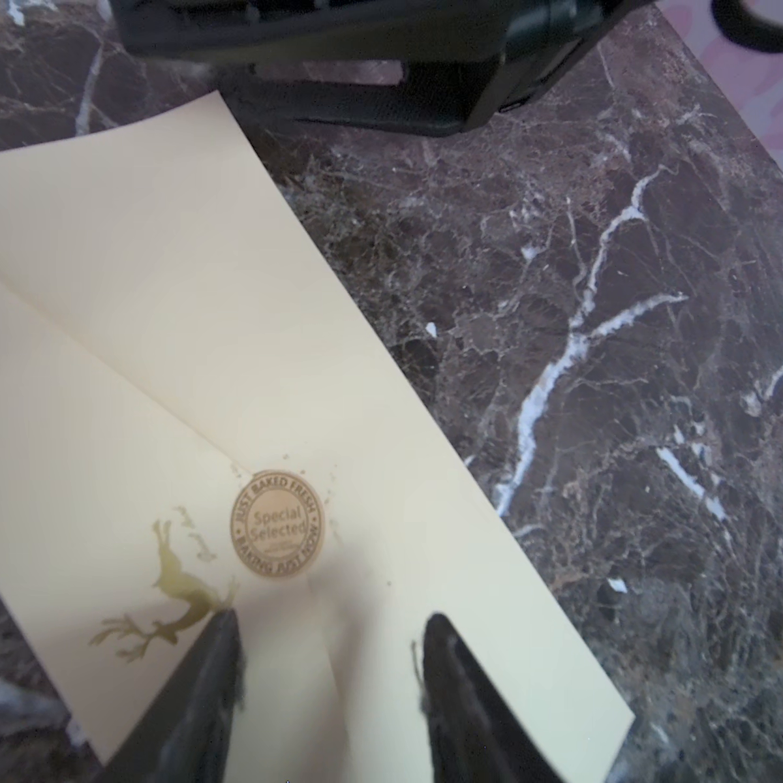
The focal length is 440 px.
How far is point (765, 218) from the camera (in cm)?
23.8
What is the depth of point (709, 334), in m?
0.19
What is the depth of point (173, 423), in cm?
9.7
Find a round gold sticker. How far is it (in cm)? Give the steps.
Position in the image: (277, 524)
Edges: (230, 524), (325, 524)
Size in pixels = 325 − 230 = 95 px
True size ≈ 2.1 cm
Depth = focal length × true size / size in pixels = 440 × 2.1 / 95 = 9.7 cm
